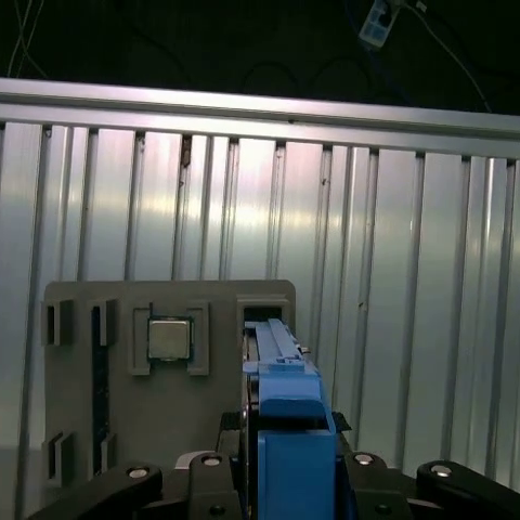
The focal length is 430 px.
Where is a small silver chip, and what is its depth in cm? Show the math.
Pixel: (168, 339)
Edges: (148, 339), (190, 339)
Size in pixels = 190 - 148 = 42 px
Real size ≈ 3.3 cm
Distance = focal length * real size / size in pixels = 430 * 3.3 / 42 = 33.8 cm
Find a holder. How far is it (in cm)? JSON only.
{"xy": [69, 302], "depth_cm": 34.6}
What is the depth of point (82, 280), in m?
0.36
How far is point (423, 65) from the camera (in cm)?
120.5
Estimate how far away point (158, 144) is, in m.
0.36
